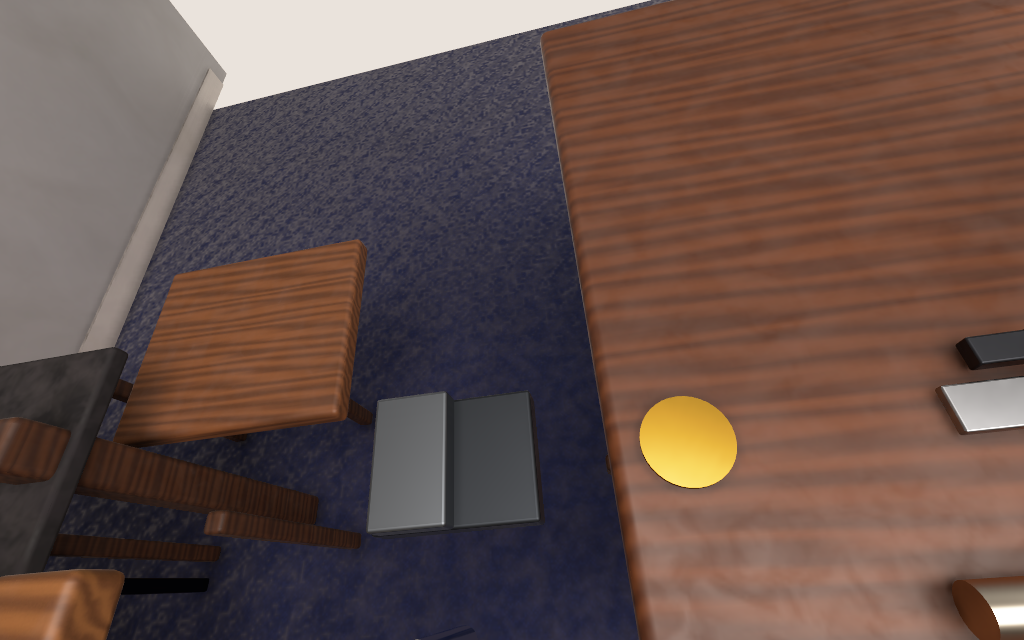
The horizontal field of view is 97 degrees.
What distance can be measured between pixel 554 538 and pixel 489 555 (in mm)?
151

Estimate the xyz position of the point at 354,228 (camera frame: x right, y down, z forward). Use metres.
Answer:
(-0.558, -0.324, 1.621)

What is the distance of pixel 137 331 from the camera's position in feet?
5.23

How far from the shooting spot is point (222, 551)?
1.15 m

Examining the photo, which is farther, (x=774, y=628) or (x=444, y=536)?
(x=444, y=536)

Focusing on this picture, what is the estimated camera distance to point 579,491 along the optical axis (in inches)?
41.28

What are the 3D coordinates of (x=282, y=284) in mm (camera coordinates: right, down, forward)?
(-438, -68, 874)

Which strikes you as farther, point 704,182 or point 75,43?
point 75,43

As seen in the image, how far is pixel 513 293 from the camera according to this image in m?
1.35

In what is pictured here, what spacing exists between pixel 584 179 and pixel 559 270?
850 millimetres

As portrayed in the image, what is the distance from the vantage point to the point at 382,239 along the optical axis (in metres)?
1.57

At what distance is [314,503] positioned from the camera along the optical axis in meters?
1.14

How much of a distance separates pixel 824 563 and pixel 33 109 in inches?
88.06

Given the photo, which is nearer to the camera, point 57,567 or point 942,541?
point 942,541

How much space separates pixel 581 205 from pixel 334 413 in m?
0.50

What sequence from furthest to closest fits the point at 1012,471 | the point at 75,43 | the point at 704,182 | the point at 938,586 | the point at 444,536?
the point at 75,43, the point at 444,536, the point at 704,182, the point at 1012,471, the point at 938,586

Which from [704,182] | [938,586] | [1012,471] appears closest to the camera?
[938,586]

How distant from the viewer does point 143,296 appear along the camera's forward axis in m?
1.67

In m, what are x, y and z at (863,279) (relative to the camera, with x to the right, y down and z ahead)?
(0.298, -0.034, 0.388)

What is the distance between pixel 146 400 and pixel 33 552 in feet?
0.93

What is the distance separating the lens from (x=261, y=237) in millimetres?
1699

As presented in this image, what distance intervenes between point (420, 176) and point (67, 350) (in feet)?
4.13

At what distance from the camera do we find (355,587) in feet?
3.44
